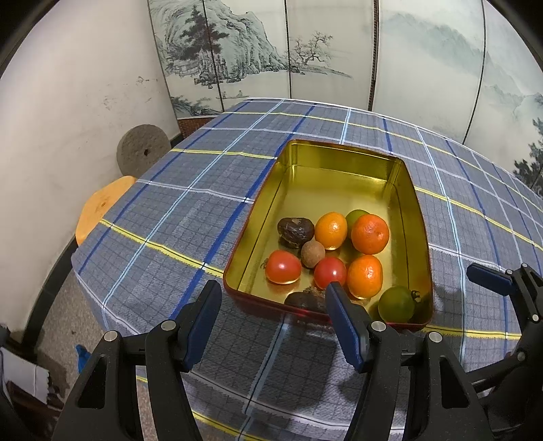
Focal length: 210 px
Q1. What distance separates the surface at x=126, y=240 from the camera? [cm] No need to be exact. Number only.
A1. 25

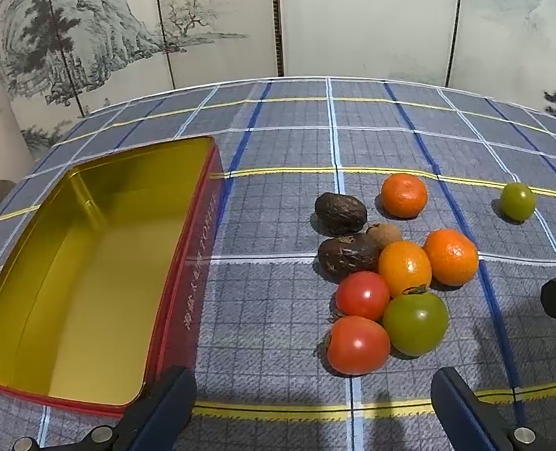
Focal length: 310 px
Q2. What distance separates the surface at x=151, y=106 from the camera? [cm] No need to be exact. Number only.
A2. 54

